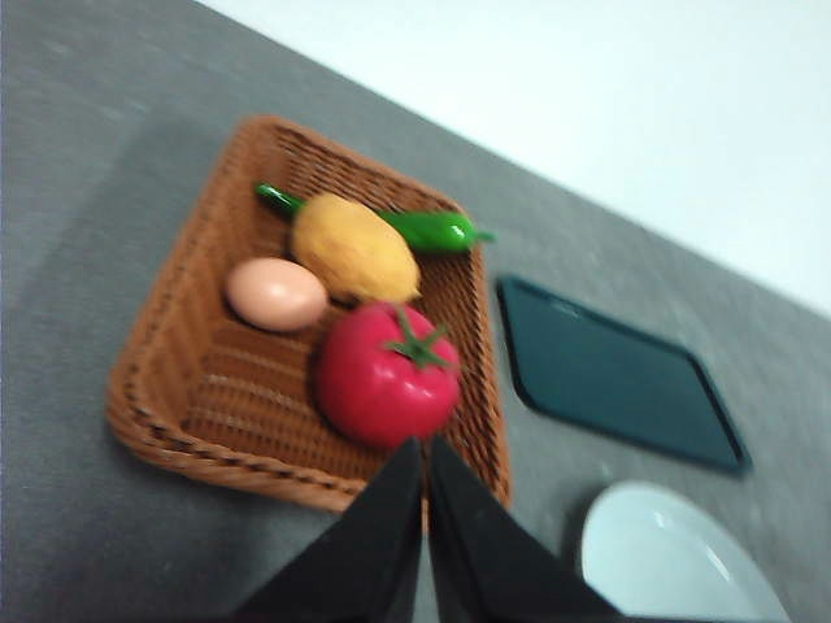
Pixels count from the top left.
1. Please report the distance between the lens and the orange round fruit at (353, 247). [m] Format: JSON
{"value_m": 0.373}
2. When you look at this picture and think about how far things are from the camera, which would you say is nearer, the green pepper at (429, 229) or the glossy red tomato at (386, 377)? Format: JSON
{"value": "glossy red tomato"}
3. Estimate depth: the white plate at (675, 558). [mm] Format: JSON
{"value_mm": 422}
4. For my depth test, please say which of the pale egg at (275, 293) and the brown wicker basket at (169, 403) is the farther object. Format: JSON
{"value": "pale egg"}
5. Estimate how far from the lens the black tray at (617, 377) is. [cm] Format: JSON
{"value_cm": 55.1}
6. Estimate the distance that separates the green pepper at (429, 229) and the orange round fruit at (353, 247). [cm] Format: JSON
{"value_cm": 8.1}
